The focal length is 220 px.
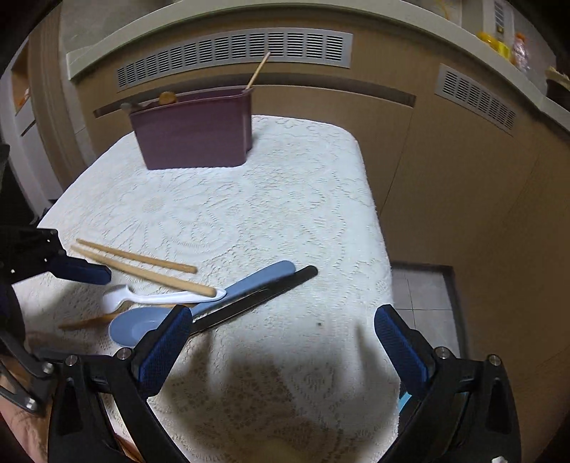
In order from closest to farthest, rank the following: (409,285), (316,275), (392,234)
(316,275), (392,234), (409,285)

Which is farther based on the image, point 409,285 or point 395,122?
point 409,285

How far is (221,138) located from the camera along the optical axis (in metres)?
0.26

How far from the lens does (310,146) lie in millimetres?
340

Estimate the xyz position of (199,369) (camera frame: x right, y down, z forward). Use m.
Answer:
(-0.058, 0.088, 0.124)

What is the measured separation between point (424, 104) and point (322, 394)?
1.700 ft

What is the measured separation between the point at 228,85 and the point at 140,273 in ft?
1.38

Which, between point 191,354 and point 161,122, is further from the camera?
point 161,122

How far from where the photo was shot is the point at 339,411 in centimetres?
10.6

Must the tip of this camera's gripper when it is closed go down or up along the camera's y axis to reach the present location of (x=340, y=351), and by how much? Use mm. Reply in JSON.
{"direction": "down", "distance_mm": 39}

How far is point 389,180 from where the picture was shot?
480 mm

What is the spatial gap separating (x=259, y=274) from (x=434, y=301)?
0.80 metres

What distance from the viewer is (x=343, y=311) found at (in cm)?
15.4

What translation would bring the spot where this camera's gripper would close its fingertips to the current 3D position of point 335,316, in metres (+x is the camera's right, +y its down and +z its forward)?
(0.036, 0.018, 0.023)

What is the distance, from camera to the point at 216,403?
10.9 centimetres

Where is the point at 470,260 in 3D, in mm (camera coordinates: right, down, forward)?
(677, 70, 579)

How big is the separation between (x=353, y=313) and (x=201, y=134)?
10.87 inches

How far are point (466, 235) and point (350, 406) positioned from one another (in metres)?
0.72

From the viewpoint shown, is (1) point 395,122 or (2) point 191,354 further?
(1) point 395,122

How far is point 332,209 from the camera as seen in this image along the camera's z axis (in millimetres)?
233

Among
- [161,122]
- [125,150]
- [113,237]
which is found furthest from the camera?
[125,150]

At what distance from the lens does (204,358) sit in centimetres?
13.0

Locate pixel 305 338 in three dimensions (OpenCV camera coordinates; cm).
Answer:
(1.5, 6.7, 14.1)

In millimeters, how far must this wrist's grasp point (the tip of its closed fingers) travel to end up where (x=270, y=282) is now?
33

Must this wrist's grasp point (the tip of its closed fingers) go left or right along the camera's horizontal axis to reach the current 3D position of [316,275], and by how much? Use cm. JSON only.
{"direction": "right", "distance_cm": 2.5}

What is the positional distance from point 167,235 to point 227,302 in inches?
4.32

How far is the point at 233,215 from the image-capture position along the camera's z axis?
226mm
